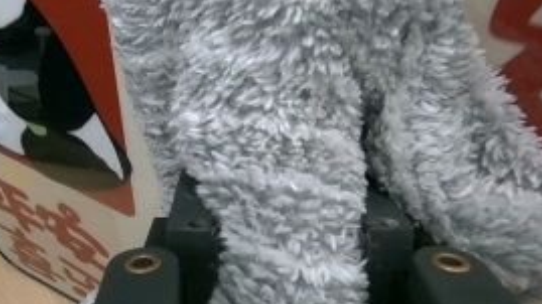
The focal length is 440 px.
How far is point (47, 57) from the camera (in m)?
0.155
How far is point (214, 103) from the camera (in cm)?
7.8
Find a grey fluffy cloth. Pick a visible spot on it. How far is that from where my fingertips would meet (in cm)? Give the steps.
Where the fingertips would meet: pixel (269, 196), depth ≈ 11.2 cm
Grey fluffy cloth: pixel (311, 79), depth ≈ 7.7 cm
Ahead = object depth − fingertip depth = 7.7 − 11.2 = -3.5 cm
Right of the fingertips ≈ 0.5 cm
Down from the fingertips ≈ -2.2 cm
Total distance = √(ahead² + right² + down²) = √((-3.5)² + 0.5² + (-2.2)²) = 4.2 cm
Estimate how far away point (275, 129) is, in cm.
7.7
